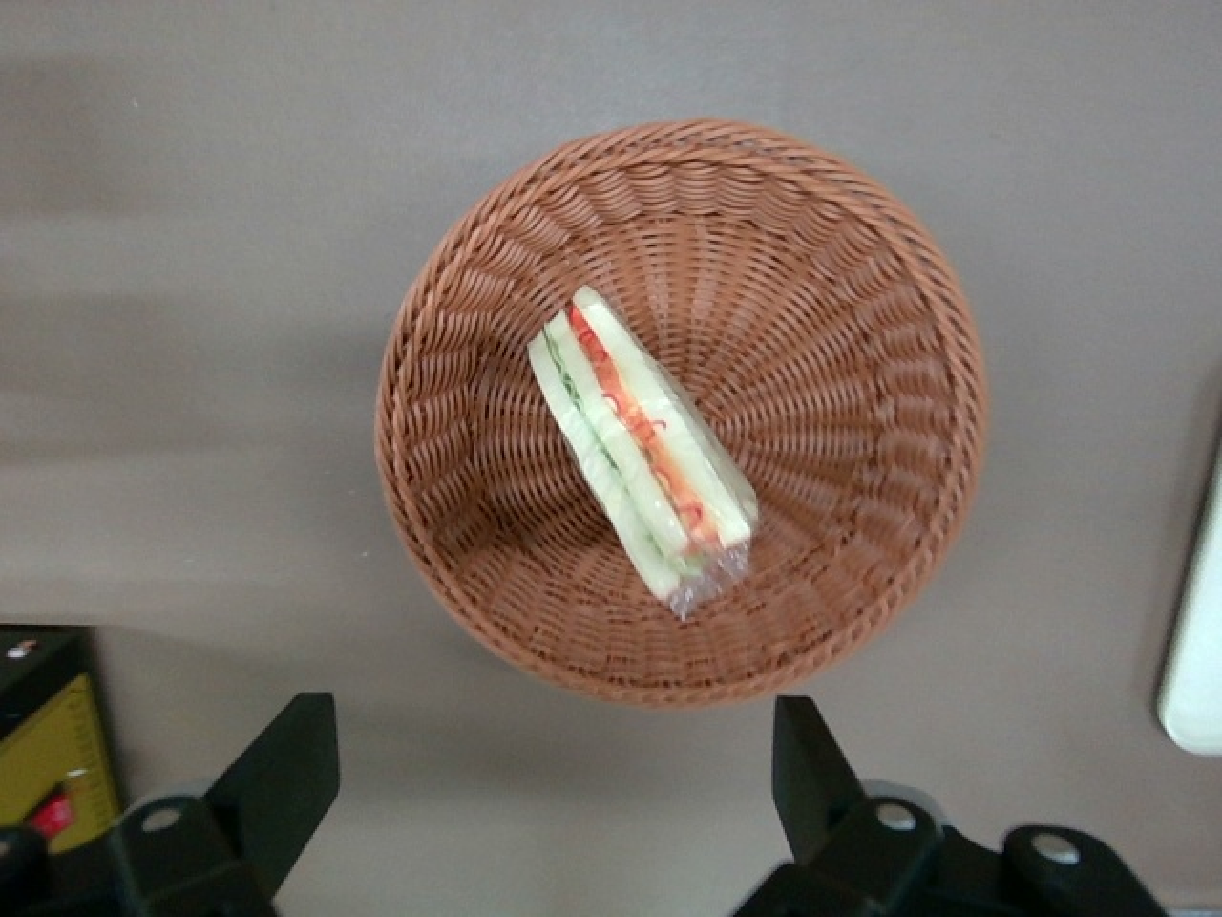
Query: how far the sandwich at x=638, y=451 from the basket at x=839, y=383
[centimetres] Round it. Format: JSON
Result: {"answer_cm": 14}
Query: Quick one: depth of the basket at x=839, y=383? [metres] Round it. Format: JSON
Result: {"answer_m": 0.39}
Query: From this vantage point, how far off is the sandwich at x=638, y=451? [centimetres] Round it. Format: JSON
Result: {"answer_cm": 31}
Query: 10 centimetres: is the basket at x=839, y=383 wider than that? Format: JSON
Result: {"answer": true}
